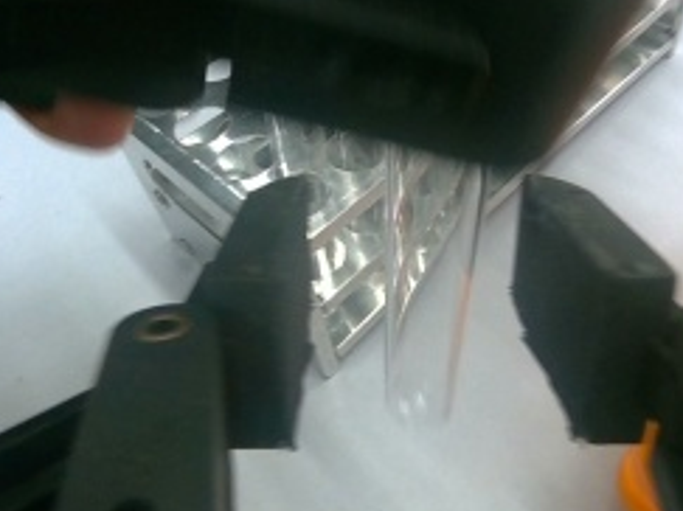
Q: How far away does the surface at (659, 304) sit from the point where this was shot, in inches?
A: 3.2 inches
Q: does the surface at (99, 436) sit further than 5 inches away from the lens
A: No
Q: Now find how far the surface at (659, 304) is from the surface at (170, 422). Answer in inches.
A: 2.6 inches
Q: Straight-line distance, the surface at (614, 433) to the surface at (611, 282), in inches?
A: 1.0 inches
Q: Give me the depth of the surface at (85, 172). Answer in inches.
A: 12.0 inches
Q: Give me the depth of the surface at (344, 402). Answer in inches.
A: 8.4 inches
